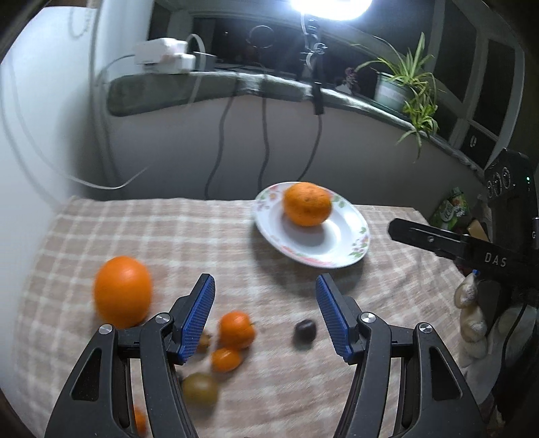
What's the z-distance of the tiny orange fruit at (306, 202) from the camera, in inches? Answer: 10.8
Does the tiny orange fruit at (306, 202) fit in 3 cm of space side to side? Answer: No.
